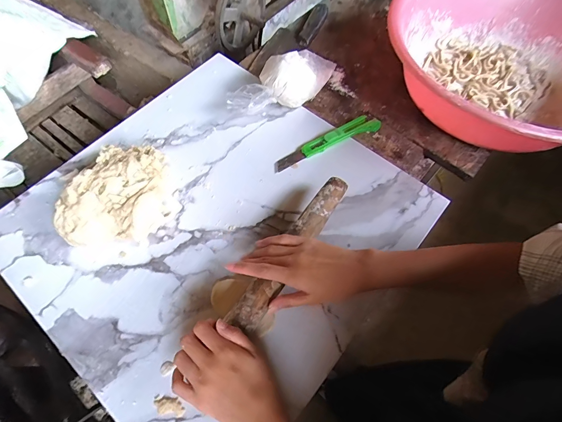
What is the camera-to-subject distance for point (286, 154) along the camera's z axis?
517mm

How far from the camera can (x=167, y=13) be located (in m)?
0.806

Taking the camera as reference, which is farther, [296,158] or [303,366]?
[296,158]

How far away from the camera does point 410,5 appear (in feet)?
1.756

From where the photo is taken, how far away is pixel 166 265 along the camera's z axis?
42.5 centimetres

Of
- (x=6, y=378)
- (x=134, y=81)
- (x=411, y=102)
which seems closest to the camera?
(x=6, y=378)

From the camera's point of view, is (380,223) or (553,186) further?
(553,186)

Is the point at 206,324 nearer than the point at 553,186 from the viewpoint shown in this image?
Yes

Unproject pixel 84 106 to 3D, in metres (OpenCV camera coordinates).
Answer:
(-0.663, -0.353, 1.052)

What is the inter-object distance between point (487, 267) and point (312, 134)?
32.6cm

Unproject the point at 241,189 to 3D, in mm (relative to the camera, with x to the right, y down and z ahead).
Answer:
(-60, -33, 477)

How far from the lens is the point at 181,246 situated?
43.7cm

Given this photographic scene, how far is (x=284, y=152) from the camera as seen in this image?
519 mm

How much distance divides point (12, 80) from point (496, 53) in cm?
107.4

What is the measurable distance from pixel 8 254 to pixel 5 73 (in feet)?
1.813

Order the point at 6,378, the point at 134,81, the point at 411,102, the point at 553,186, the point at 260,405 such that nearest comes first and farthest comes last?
the point at 260,405
the point at 6,378
the point at 411,102
the point at 134,81
the point at 553,186

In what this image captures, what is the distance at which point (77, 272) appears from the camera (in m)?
0.421

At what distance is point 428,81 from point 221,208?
0.339 m

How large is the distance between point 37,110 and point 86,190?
0.705m

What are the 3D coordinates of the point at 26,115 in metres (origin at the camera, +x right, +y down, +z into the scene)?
(-0.715, -0.268, 0.878)

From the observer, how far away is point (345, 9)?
0.672 metres

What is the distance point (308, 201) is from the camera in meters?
0.470

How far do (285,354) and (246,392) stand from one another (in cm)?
7.9
